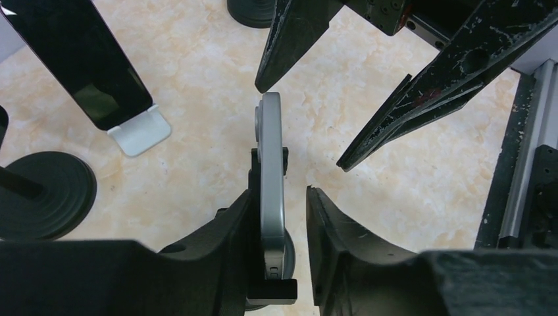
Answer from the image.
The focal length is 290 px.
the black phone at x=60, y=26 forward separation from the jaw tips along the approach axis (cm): 19.3
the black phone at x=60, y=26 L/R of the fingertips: left
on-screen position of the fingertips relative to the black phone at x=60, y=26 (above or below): below
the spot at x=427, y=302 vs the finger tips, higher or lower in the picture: lower
